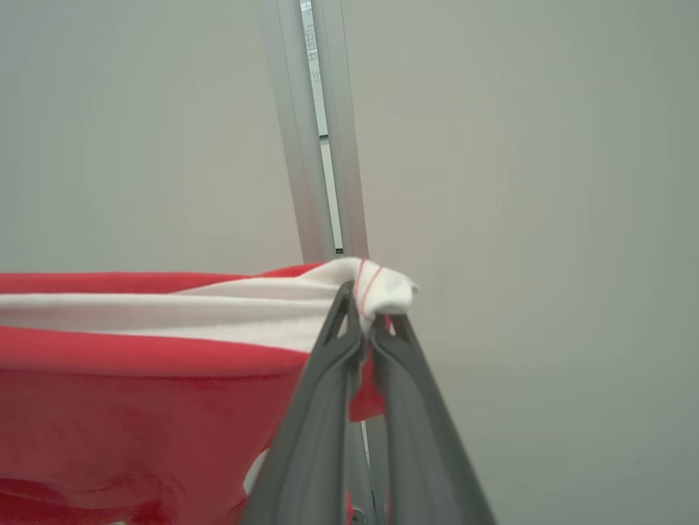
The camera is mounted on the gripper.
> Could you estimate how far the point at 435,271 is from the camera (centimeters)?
38.5 cm.
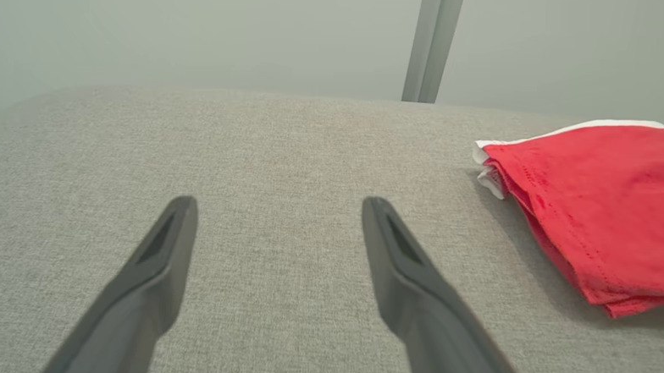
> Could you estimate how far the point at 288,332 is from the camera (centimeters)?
21.5 cm.
